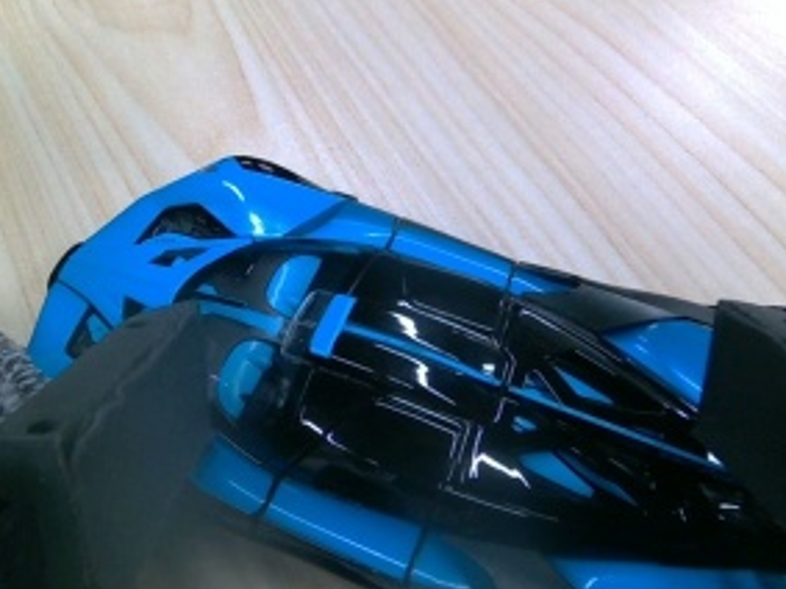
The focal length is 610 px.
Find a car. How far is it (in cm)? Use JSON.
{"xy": [454, 398], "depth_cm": 9.7}
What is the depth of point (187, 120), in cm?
16.5
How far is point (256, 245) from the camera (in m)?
0.116
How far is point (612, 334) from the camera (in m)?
0.104
